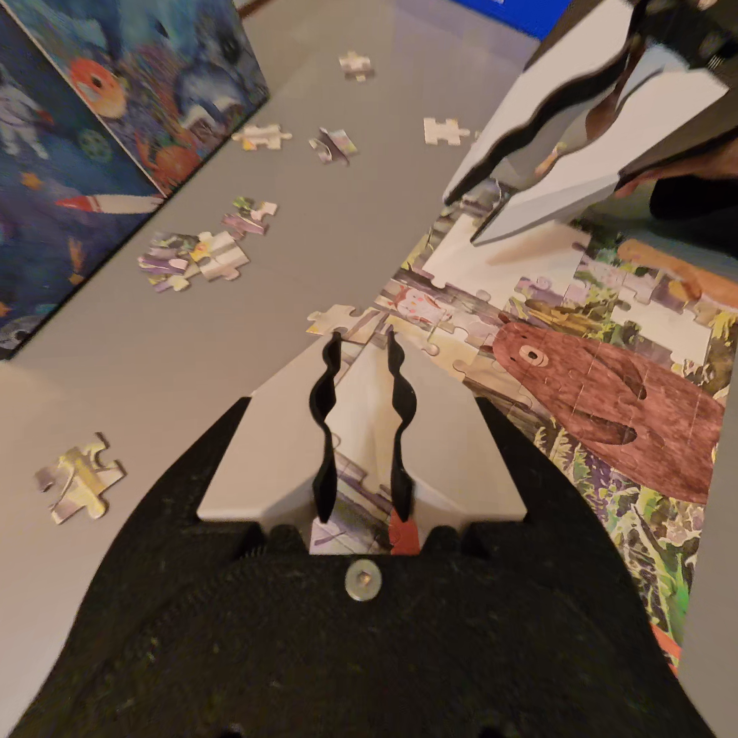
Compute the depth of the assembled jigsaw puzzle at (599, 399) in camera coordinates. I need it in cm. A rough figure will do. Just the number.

19

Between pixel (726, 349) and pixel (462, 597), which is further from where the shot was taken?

pixel (726, 349)

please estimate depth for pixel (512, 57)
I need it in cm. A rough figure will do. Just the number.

33

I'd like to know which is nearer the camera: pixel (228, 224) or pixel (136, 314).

pixel (136, 314)

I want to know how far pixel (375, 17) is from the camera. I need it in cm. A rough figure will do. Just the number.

35

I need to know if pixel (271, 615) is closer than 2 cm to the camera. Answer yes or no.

no

